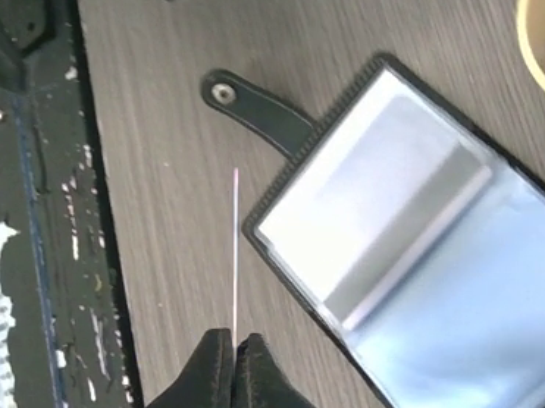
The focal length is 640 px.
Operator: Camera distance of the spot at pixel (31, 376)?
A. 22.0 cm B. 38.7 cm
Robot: B
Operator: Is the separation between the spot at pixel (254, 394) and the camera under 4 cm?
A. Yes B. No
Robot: B
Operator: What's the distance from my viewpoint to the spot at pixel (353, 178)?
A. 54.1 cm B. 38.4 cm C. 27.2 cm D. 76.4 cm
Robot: C
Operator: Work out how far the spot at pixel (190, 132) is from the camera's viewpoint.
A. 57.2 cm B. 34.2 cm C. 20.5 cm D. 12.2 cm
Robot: B
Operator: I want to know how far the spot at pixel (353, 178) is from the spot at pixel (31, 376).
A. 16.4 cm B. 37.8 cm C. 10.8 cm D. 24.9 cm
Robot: D
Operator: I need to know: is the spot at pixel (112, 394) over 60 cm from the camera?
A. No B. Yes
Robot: A
